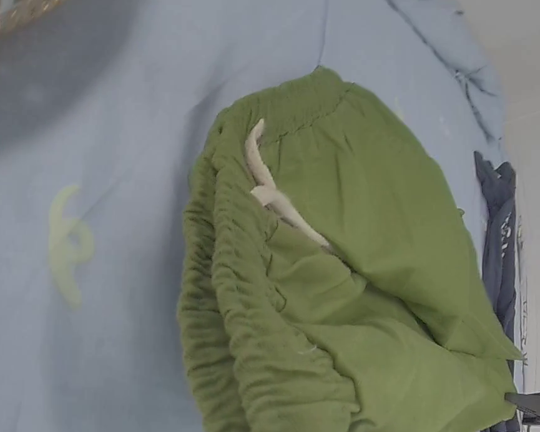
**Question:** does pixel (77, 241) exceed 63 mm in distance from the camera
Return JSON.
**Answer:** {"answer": true}

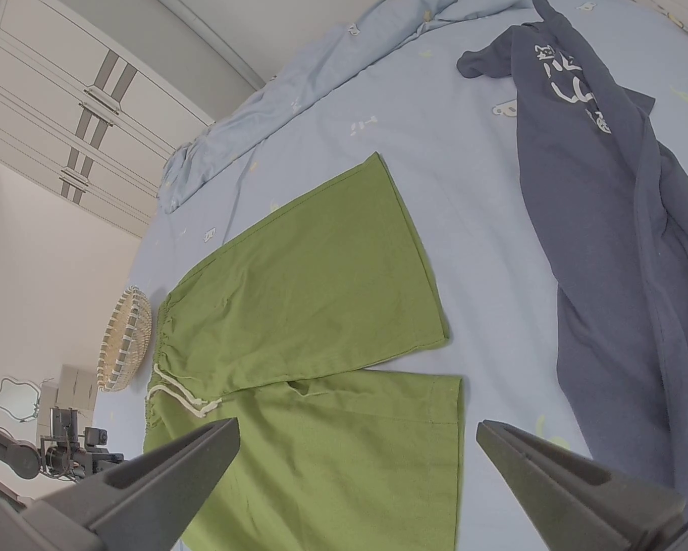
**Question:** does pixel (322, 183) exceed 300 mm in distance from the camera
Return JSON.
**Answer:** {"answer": true}

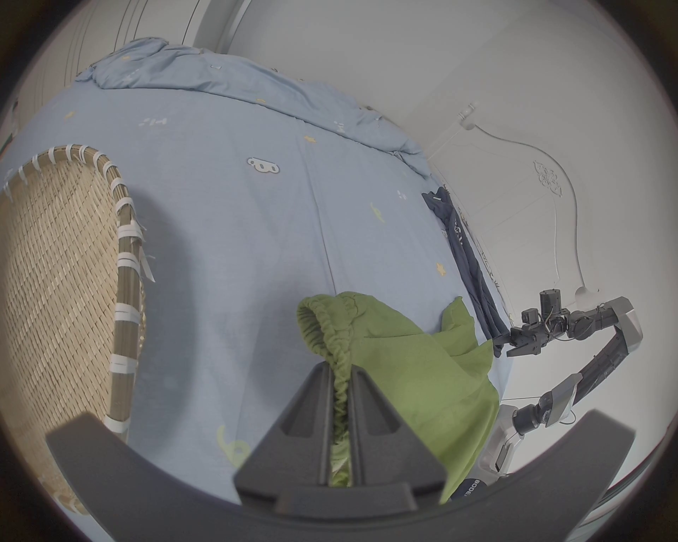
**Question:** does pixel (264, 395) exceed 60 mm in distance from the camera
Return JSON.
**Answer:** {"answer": true}

